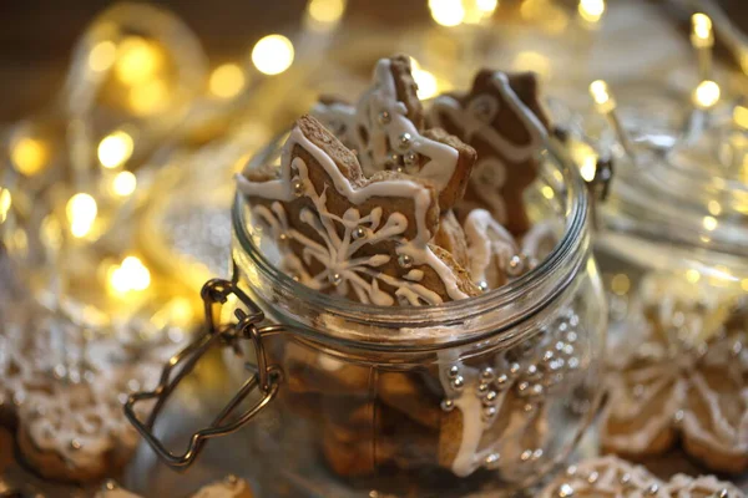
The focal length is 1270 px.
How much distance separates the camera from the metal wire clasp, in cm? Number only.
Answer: 36.1
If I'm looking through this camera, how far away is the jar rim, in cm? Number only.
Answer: 32.0
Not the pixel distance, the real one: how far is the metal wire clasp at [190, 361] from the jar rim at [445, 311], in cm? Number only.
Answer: 8.3
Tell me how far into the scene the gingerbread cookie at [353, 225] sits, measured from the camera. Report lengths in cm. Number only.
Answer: 32.2
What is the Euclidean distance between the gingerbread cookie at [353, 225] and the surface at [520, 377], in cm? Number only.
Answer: 6.5
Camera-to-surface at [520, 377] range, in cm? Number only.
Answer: 34.4
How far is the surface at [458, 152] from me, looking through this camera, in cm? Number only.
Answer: 32.2
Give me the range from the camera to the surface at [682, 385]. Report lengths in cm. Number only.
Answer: 39.1
